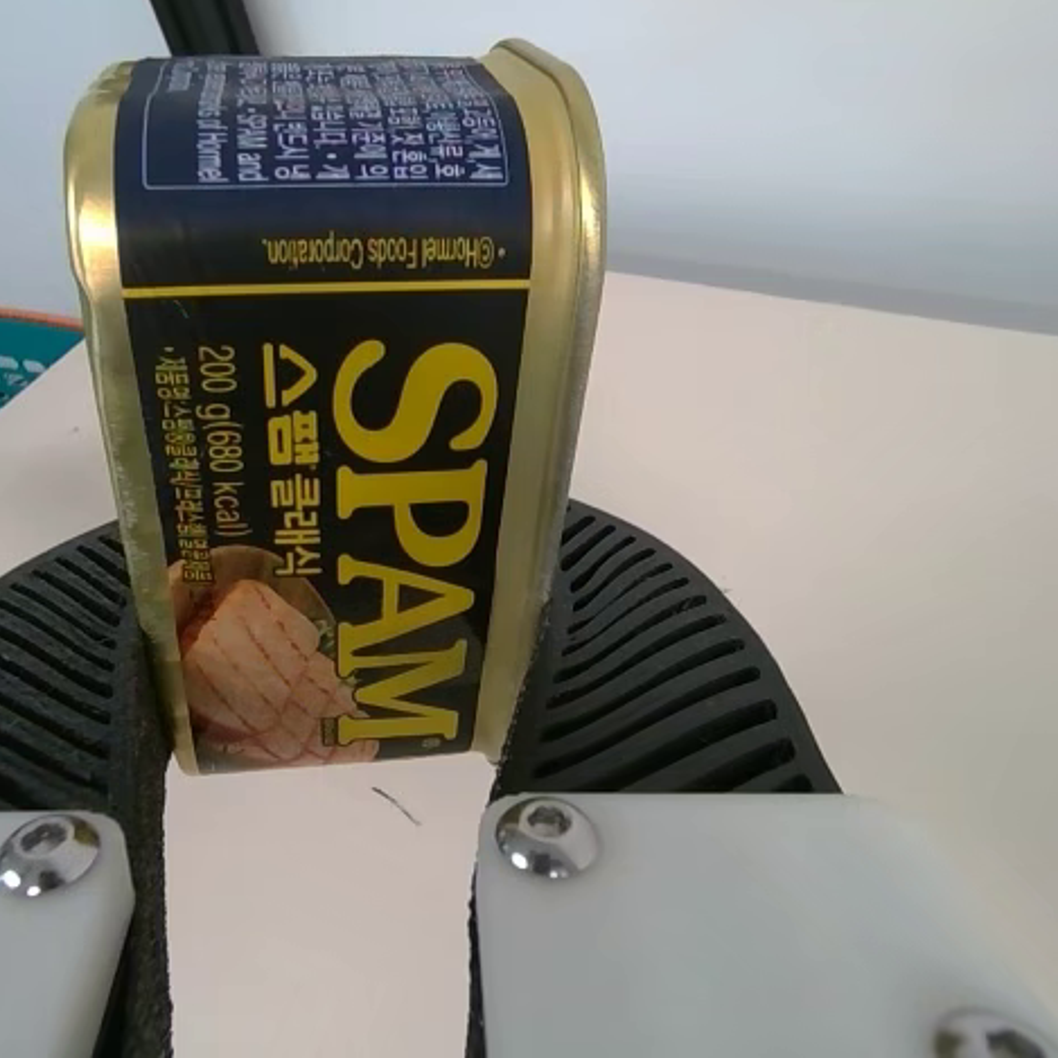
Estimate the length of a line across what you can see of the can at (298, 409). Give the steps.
Real size ≈ 4.5 cm
Edge pixels: (103, 420), (581, 395)
Size in the image = √((581 - 103)² + (420 - 395)²) = 479 px
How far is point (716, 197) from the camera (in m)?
0.468
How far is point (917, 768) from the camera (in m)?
0.281
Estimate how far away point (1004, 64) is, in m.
0.363
